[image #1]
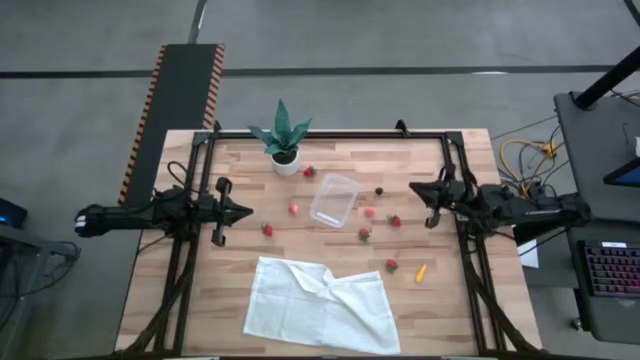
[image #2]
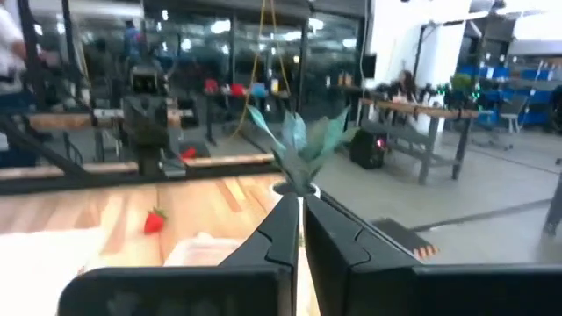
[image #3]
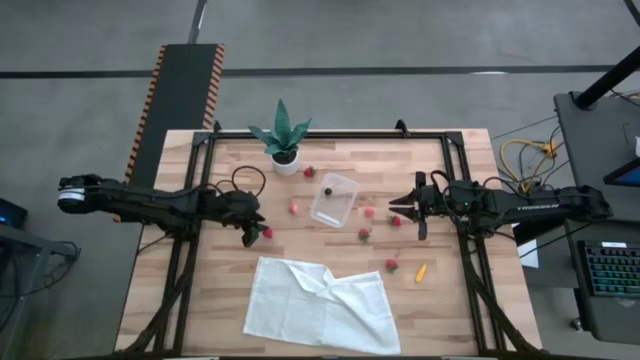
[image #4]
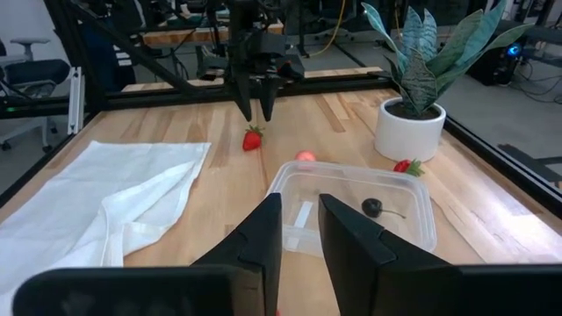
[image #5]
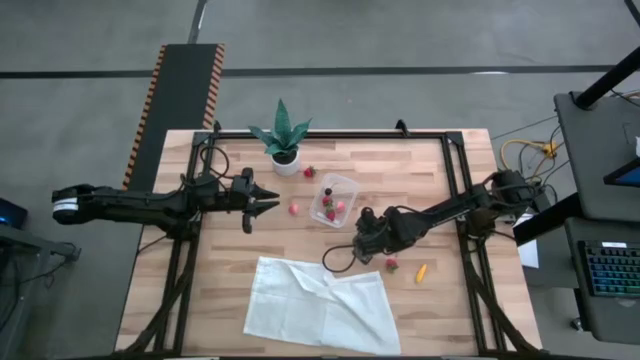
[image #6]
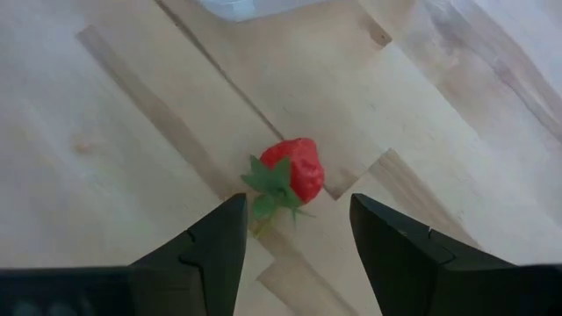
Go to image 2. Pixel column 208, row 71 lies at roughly 448 cm from the camera.
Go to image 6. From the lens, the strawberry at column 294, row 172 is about 12 cm away.
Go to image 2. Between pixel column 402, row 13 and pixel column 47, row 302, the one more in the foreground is pixel column 47, row 302.
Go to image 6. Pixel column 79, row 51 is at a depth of 15 cm.
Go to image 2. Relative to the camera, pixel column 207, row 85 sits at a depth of 455 cm.
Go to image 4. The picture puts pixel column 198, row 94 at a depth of 70 cm.
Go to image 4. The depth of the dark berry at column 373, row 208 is 35 cm.
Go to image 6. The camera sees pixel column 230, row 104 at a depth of 15 cm.
